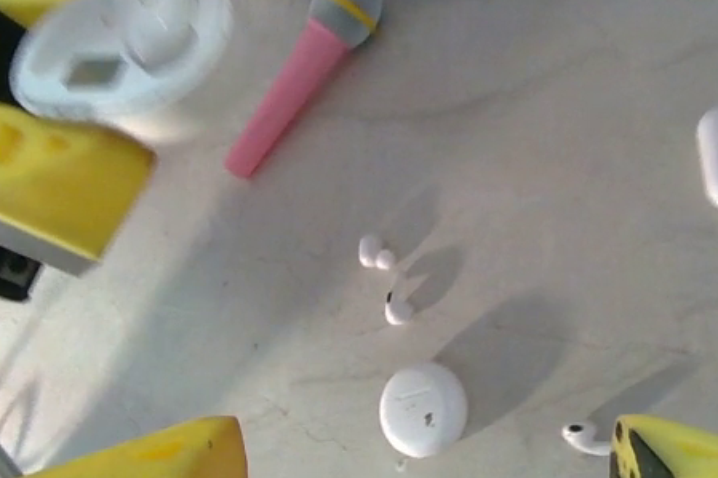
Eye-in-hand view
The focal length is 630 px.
Q1. If the robot visits the pink toy microphone first and then the white earbud at [581, 434], which way does it travel between them, right or left?
A1. right

Q2. Suppose someone stood far beyond both objects, looking straight back toward the camera. Which would be farther from them, the pink toy microphone or the white earbud at [581, 434]?
A2. the white earbud

Q3. Splitting the photo down the middle, which half would be wrong to throw away if the white earbud at [581, 434] is needed, right or left?
A3. right

Q4. Using a depth slice that isolates whichever of the white earbud at [581, 434] and the pink toy microphone is nearer, would the slice exclude the pink toy microphone?
A4. yes

